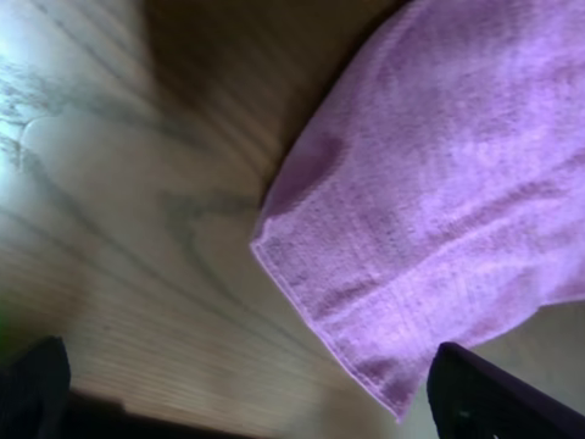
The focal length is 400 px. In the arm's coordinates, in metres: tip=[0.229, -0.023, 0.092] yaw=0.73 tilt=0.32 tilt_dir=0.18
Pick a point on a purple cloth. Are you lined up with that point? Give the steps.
Purple cloth: at (446, 218)
Going straight down, the gripper lands at: (180, 160)
Offset right in the image ≈ 0.158 m
Offset up in the image ≈ -0.056 m
Image right, in the arm's axes = (cos(yaw), sin(yaw)) = (cos(0.73), sin(0.73)) = (0.745, 0.667)
Image up, in the arm's axes = (-sin(yaw), cos(yaw)) = (-0.667, 0.745)
Move = offset right × image right + offset up × image up = 0.158 × (0.745, 0.667) + (-0.056) × (-0.667, 0.745) = (0.155, 0.064) m
Target = tip + move = (0.229, -0.023) + (0.155, 0.064) = (0.384, 0.041) m
Length of the move = √(0.155² + 0.064²) = 0.168 m
Lined up (within 0.02 m)? 0.168 ≥ 0.02, so no
